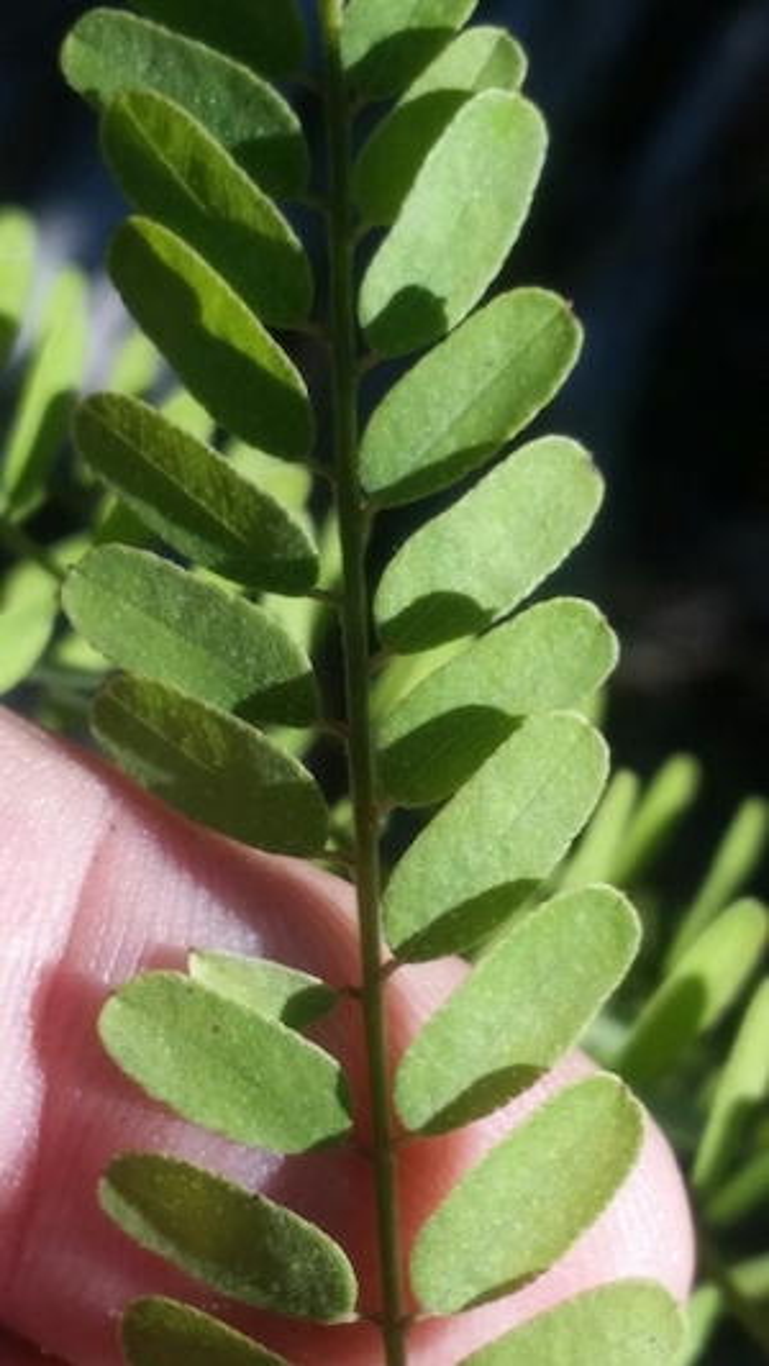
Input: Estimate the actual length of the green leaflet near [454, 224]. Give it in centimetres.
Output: 1 centimetre
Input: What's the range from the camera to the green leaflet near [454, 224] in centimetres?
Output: 9 centimetres
